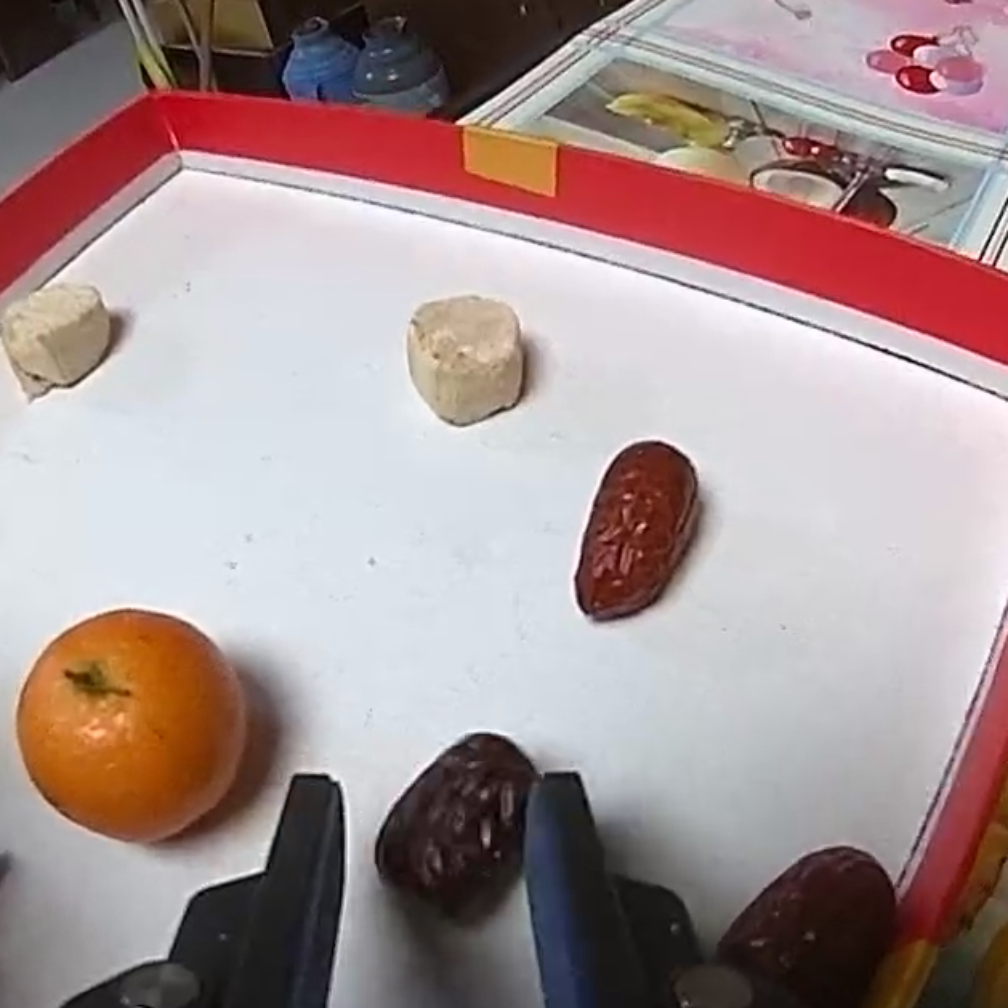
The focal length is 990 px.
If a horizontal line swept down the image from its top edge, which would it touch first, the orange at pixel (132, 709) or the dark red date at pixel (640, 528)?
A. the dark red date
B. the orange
A.
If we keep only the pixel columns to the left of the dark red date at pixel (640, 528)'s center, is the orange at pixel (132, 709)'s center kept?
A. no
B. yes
B.
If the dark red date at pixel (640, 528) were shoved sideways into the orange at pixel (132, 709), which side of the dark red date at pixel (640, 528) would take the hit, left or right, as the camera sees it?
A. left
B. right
A.
